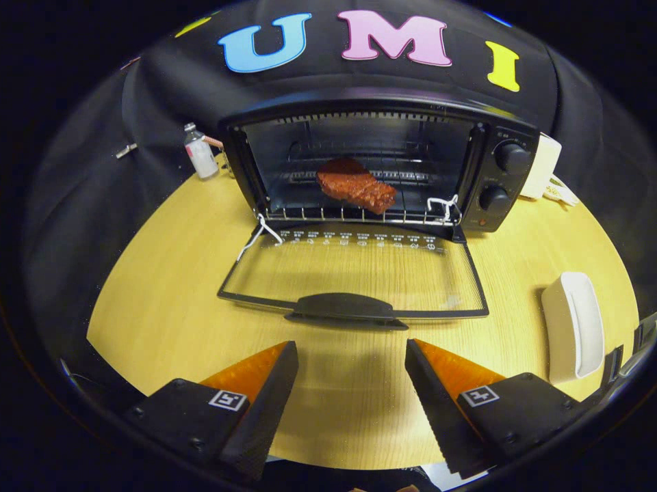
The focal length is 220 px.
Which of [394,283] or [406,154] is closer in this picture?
[394,283]

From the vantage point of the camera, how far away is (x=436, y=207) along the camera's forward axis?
0.753 ft

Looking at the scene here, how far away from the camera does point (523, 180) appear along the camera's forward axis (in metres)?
0.160

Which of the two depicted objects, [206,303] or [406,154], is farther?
[406,154]

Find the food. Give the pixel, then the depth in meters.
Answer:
[356, 184], 0.222 meters

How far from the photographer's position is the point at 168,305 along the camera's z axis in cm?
23.8

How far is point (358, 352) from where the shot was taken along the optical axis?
0.172 m

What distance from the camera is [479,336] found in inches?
6.22

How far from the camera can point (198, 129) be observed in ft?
1.951

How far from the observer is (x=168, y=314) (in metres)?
0.228

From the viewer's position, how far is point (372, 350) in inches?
6.78

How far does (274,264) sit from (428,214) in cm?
18.8

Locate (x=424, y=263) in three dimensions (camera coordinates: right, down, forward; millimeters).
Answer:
(105, 21, 228)

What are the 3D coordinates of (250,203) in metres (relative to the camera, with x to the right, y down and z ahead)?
(-0.093, -0.059, 0.252)

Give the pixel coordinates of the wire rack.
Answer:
(355,215)

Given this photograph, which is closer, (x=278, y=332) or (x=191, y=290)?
(x=278, y=332)

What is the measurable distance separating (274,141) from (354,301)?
23.5 centimetres

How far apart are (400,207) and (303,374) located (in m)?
0.223

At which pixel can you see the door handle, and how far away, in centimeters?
[346,307], 17.5 centimeters

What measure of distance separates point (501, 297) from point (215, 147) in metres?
0.914
